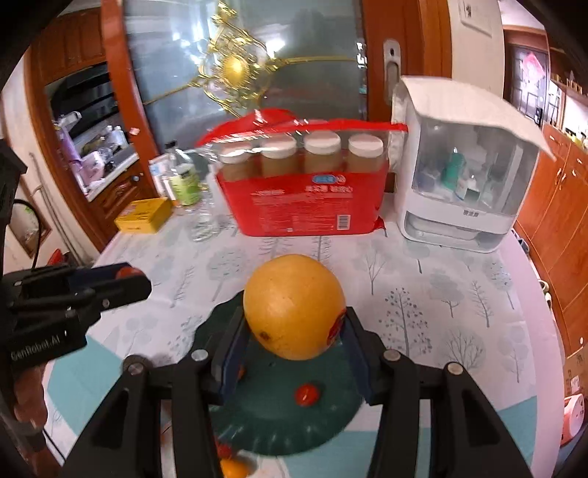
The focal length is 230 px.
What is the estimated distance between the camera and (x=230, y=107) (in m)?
0.456

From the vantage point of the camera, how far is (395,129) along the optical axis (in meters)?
0.273

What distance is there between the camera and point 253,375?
0.867ft

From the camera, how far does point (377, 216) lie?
1.336 feet

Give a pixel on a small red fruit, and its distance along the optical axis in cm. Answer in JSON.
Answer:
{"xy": [307, 393], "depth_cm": 22.4}

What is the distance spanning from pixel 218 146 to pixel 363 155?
0.741 ft

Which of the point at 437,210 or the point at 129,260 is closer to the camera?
the point at 437,210

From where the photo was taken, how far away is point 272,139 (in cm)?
31.2

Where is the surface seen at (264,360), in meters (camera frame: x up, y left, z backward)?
(-0.146, 0.041, -0.277)

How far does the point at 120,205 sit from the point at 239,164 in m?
1.402

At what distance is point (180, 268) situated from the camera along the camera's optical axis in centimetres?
42.0

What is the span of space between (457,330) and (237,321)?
33.5 cm

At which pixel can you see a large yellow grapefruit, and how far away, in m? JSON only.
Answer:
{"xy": [294, 305], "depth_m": 0.092}

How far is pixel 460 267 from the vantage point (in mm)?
342

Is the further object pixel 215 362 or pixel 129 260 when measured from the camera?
pixel 129 260

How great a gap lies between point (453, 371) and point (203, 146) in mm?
396

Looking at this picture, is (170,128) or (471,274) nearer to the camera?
(471,274)

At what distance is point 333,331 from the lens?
99 millimetres

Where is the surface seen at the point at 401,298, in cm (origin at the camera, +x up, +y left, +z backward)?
(-7.2, -16.9, -32.4)
